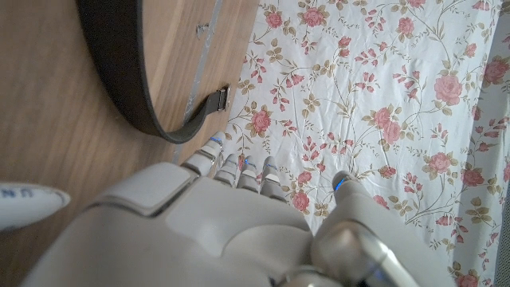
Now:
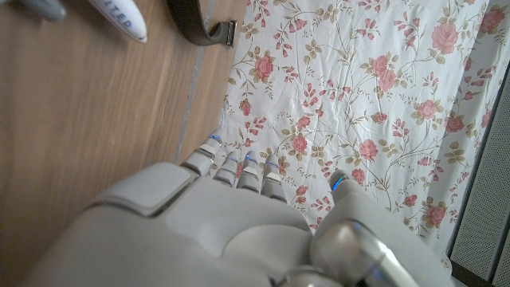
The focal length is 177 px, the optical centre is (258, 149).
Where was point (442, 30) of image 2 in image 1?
[444, 82]
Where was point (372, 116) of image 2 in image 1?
[379, 170]
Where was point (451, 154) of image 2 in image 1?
[474, 211]
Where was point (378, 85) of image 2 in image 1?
[383, 138]
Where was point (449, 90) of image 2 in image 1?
[460, 142]
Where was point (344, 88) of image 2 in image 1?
[346, 141]
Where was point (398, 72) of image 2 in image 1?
[403, 124]
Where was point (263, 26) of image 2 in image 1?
[259, 82]
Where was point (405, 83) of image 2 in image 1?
[411, 135]
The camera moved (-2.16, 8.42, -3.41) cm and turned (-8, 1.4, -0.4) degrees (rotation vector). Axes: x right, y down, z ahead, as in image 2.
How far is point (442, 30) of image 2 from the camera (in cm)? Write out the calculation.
Same point in image 1: (444, 82)
Lens distortion: small, but non-square pixels can throw off triangulation
Depth ~ 54.4 cm
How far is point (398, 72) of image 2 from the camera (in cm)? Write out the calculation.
Same point in image 1: (403, 124)
Lens distortion: small, but non-square pixels can throw off triangulation
Depth ~ 55.7 cm
